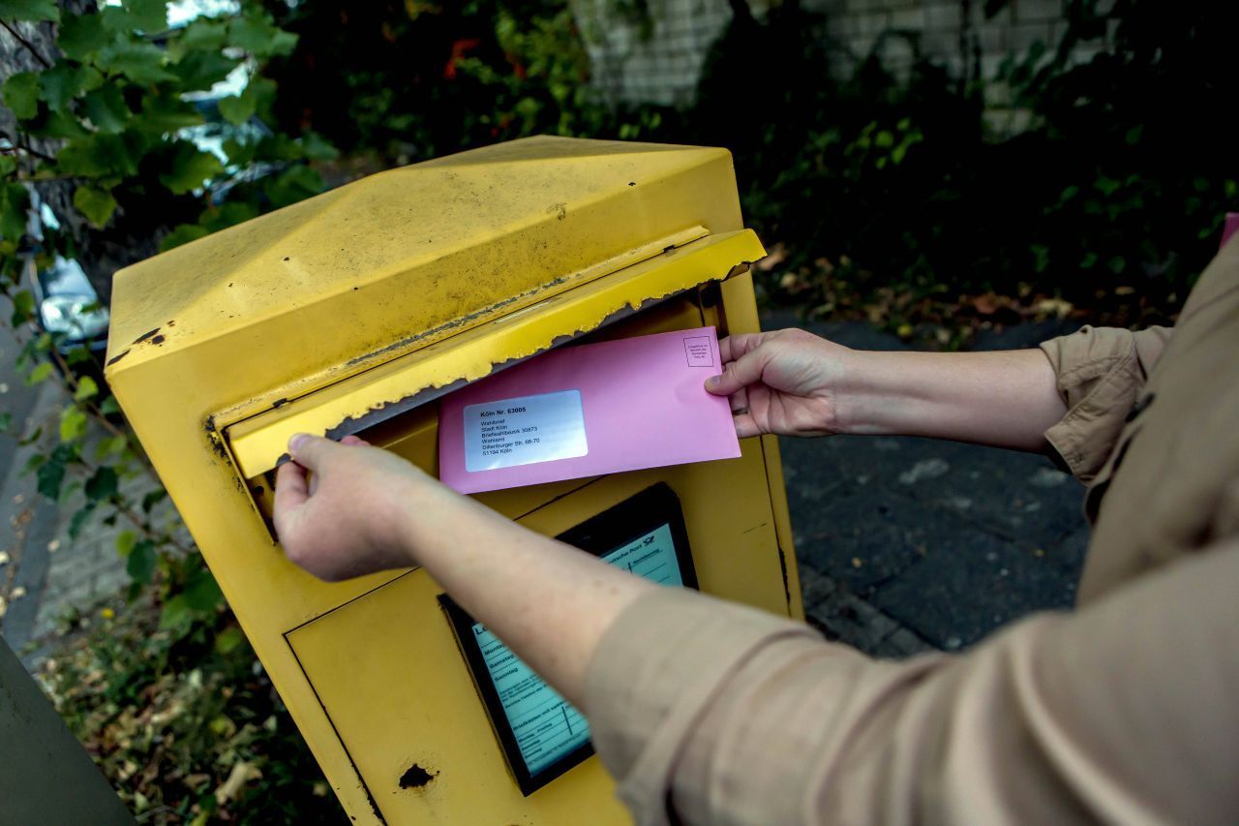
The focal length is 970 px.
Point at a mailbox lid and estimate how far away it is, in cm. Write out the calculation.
Location: (420, 251)
Opposite edges: (113, 325), (733, 171)
Apparent span = √((733 − 113)² + (325 − 171)²) = 639 px
True span ≈ 47.3 cm
Depth = focal length × true span ÷ apparent span = 970 × 47.3 ÷ 639 = 71.8 cm
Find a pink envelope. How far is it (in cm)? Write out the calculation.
Location: (588, 414)
Opposite edges: (438, 444), (726, 400)
Apparent span = √((726 − 438)² + (444 − 400)²) = 291 px
True span ≈ 22.2 cm
Depth = focal length × true span ÷ apparent span = 970 × 22.2 ÷ 291 = 74.0 cm
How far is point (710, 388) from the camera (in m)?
0.769
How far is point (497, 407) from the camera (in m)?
0.734
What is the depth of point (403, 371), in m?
0.647
